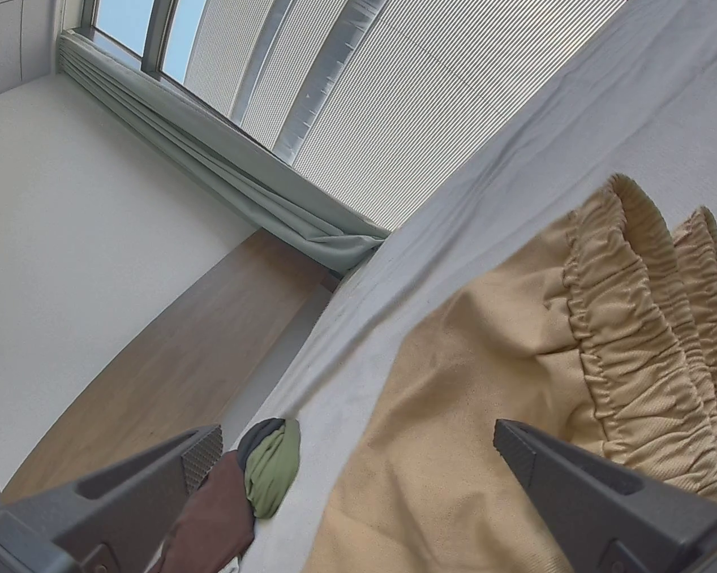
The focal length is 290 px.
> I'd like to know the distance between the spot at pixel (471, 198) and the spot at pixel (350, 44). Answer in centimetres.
79.1 cm
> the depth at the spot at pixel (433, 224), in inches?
25.0 in
